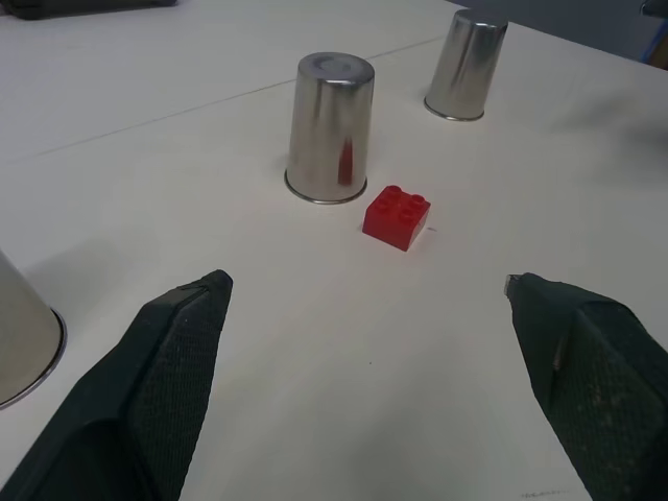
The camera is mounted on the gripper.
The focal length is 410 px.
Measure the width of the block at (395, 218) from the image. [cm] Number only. 3.4
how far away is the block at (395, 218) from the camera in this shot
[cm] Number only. 24.4
